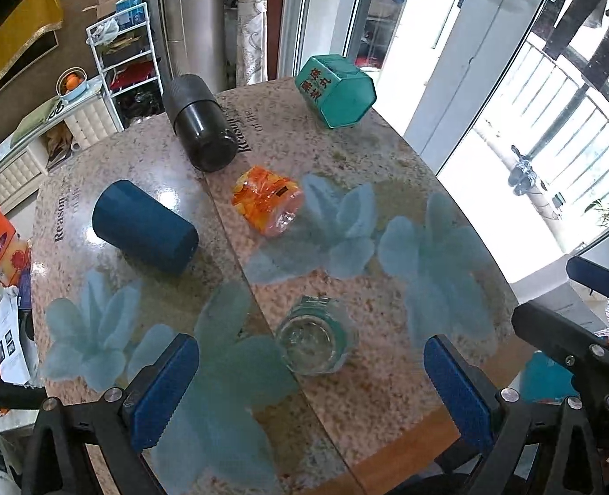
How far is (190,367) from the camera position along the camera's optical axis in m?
0.10

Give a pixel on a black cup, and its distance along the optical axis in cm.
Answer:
(200, 125), 30.0 cm

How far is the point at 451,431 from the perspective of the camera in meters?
0.23

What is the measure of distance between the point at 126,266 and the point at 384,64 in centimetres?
200.1

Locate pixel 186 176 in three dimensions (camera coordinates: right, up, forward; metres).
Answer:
(-0.164, 0.099, 0.343)

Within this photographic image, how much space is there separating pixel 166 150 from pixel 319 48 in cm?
154.2

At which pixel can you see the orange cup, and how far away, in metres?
[266, 200], 0.260 metres

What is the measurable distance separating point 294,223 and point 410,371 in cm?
21.9

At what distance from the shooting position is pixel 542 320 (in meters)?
0.08

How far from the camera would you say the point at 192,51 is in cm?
110.2

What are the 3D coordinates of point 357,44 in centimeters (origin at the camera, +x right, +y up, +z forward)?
(20.5, 83.1, 85.7)

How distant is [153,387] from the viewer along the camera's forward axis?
6.9 cm

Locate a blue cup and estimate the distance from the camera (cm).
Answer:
(145, 227), 23.7 cm

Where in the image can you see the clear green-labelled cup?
[314,341]

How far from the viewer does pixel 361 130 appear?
0.42 m

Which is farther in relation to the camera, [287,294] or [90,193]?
[90,193]

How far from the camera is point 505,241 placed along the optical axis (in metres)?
1.35

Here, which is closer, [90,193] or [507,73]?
[90,193]

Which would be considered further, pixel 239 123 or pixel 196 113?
pixel 239 123

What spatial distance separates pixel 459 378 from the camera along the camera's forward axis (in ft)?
0.24

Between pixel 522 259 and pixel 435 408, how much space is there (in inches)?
64.63

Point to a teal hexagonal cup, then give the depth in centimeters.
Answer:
(336, 90), 33.9 centimeters
